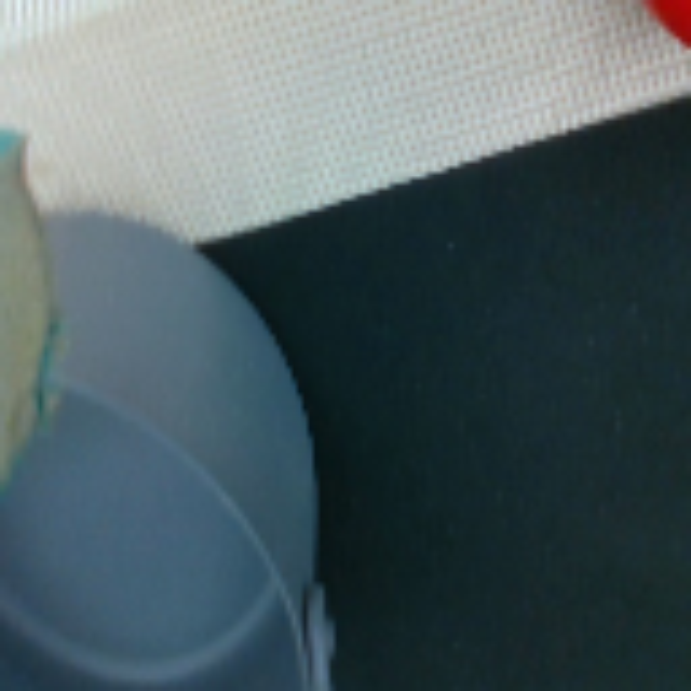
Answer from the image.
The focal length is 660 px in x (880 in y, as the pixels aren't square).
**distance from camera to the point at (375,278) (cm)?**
I'd say 16.6cm.

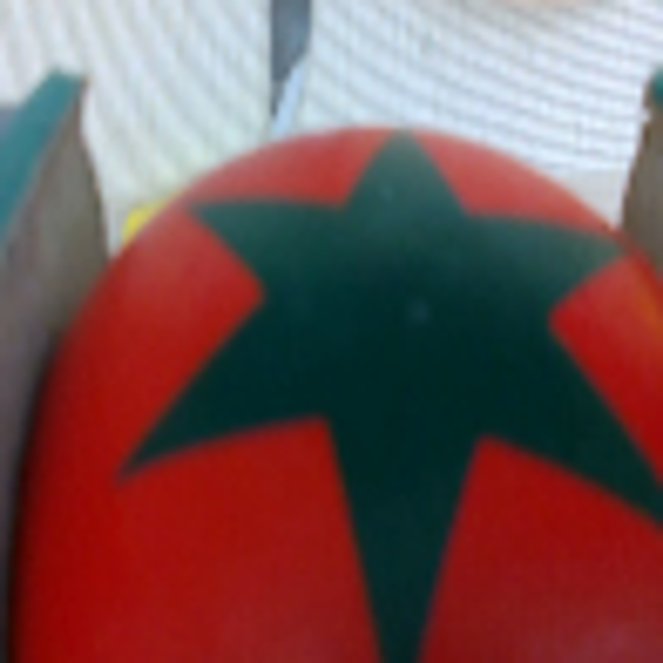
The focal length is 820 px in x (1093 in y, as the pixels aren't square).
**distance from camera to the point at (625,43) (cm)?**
I'd say 25.6cm.

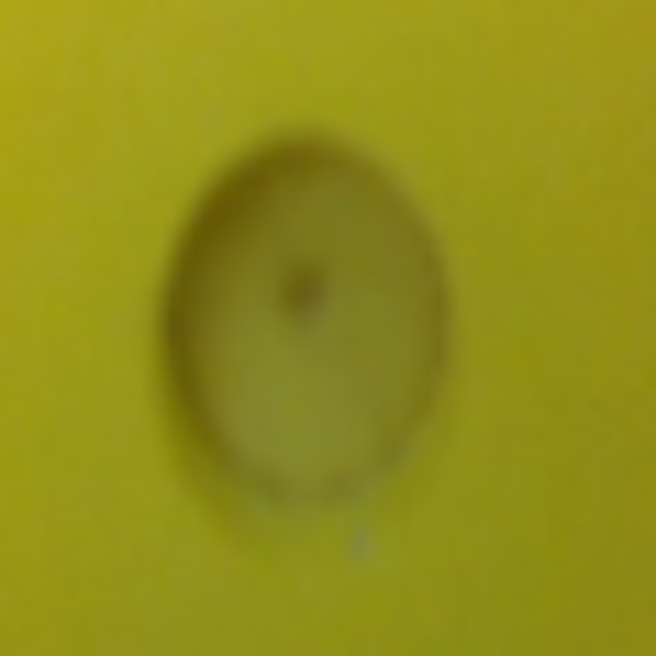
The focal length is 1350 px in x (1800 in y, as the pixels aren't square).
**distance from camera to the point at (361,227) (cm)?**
I'd say 6.7cm.

